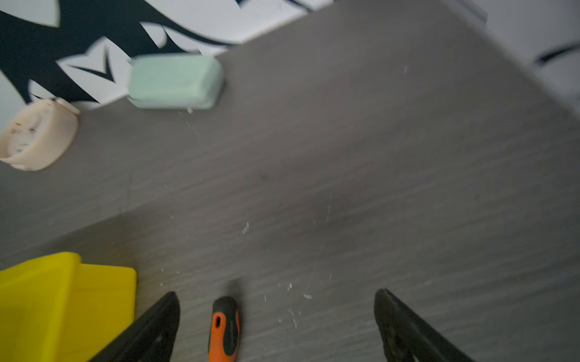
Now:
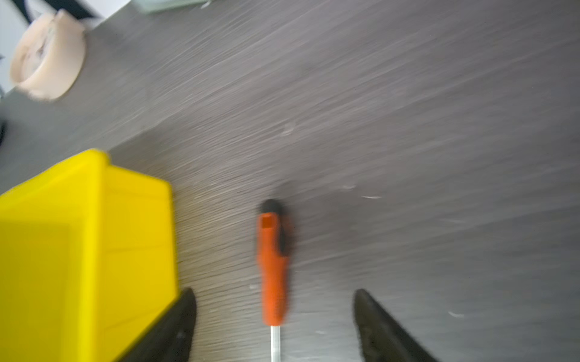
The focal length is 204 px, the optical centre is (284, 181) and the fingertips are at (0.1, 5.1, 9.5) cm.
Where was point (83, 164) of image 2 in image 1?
[57, 264]
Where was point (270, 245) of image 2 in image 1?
[220, 345]
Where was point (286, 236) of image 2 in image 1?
[236, 332]
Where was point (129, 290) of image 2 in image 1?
out of view
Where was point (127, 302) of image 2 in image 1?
out of view
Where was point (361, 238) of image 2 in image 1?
[299, 335]
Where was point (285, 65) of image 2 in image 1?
[247, 172]
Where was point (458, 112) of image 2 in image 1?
[371, 228]
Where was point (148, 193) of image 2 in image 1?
[115, 284]
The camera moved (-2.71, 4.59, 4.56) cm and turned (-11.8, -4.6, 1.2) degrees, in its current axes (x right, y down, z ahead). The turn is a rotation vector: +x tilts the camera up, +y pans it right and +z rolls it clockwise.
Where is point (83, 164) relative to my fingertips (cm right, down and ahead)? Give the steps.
Match in image 1: (57, 264)
Lens distortion: small, but non-square pixels can throw off triangulation
Estimated depth: about 15.6 cm
Right of the camera = (x - centre x) * depth / focal length = (83 - 284) * 15.6 / 204 = -15.4 cm
Down from the camera = (y - centre y) * depth / focal length = (164 - 181) * 15.6 / 204 = -1.3 cm
From the fingertips = (right, down, depth) - fingertips = (-15.4, -1.3, 15.6) - (0.1, 5.1, 9.5) = (-15.5, -6.4, 6.1) cm
Would the fingertips close on that exact spot? no
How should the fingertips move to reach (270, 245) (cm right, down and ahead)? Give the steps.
Match in image 1: (220, 345)
Lens distortion: small, but non-square pixels can throw off triangulation
Estimated depth: about 15.0 cm
Right of the camera: about -1.0 cm
Down from the camera: about 4.4 cm
From the fingertips = (right, down, depth) - fingertips = (-1.0, 4.4, 15.0) - (0.1, 5.1, 9.5) = (-1.1, -0.7, 5.5) cm
Would the fingertips close on that exact spot? no
